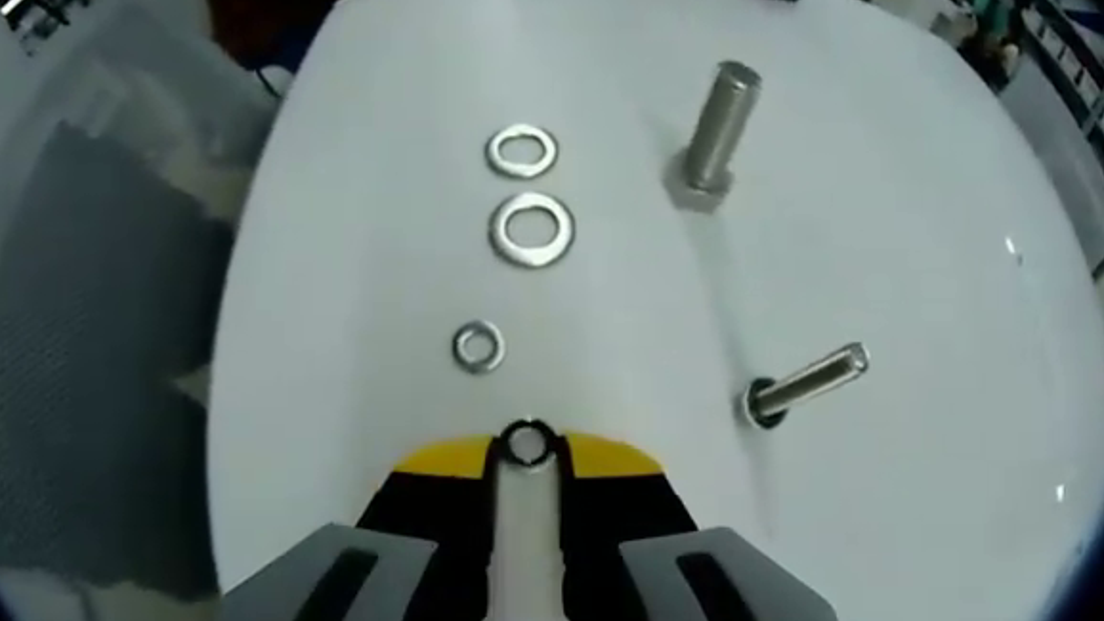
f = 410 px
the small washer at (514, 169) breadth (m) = 0.03
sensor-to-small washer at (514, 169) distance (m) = 0.19
